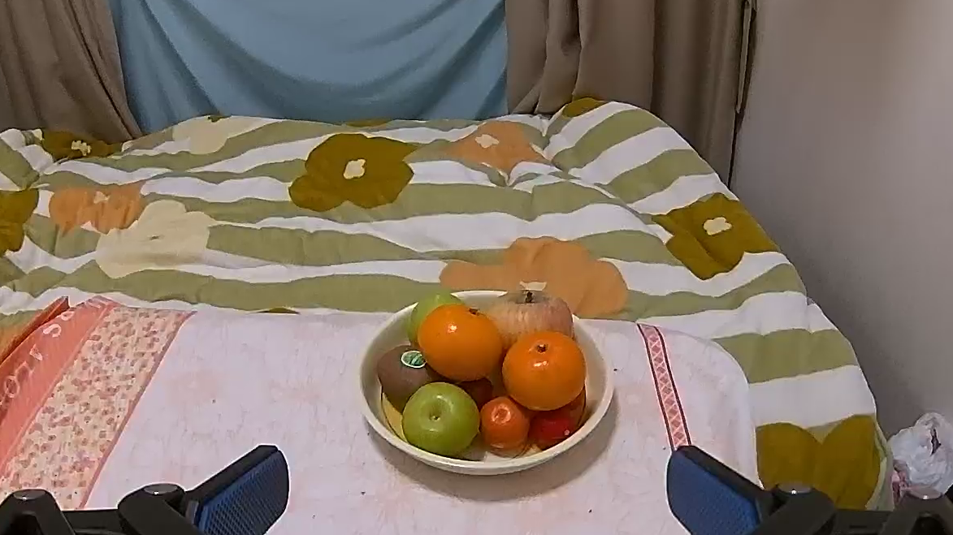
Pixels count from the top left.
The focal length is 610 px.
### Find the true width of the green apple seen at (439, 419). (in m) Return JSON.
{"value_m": 0.052}

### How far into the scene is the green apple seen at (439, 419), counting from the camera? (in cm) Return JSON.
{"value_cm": 40.3}

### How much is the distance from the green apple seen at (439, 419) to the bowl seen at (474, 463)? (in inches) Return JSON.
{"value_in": 1.5}

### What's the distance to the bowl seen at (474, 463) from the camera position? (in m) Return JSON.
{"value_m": 0.391}

